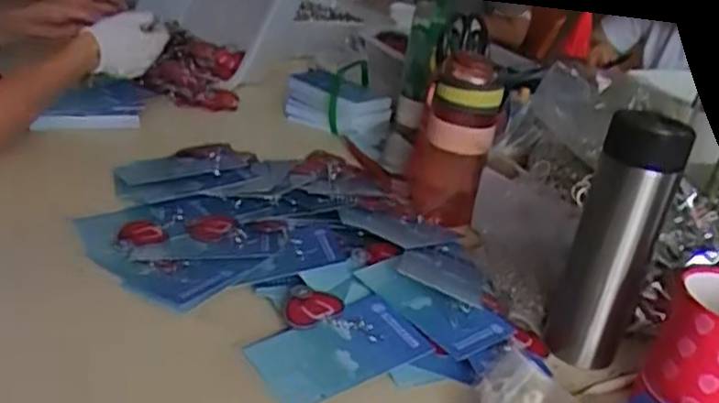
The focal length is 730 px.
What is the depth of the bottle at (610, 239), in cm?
60.6
